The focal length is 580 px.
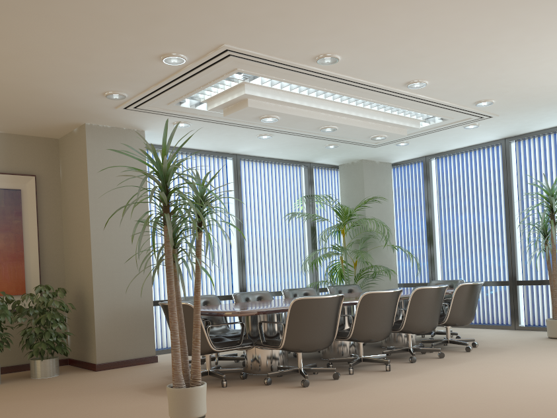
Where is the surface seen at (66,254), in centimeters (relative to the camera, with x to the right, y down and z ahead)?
(-283, 61, 779)

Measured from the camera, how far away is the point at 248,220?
9673 mm

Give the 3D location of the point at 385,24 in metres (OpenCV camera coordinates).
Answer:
(0.86, -1.48, 4.84)

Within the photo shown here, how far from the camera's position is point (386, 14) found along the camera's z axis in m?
4.66

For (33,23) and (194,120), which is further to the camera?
(194,120)

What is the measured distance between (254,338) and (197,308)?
2.65 meters

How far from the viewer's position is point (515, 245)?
9106 millimetres

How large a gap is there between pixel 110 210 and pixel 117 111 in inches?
49.6

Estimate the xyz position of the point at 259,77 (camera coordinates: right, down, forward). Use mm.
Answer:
(-196, -1350, 6204)

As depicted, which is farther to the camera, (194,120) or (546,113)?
(546,113)

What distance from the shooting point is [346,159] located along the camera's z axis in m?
10.4

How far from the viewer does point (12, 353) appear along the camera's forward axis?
23.8 ft

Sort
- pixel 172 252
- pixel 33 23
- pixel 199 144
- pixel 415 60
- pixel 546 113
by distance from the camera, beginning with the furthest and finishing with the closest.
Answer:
pixel 199 144, pixel 546 113, pixel 415 60, pixel 33 23, pixel 172 252

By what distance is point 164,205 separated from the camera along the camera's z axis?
3594mm

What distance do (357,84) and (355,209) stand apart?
3779mm

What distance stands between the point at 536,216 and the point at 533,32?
4.52 meters

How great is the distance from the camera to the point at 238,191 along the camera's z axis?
31.1ft

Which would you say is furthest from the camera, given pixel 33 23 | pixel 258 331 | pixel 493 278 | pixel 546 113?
pixel 493 278

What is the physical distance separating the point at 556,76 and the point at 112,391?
5.67 m

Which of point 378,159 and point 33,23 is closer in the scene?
point 33,23

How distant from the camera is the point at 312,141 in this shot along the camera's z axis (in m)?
8.91

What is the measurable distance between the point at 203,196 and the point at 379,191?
732 cm

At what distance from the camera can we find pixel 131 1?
14.0 ft
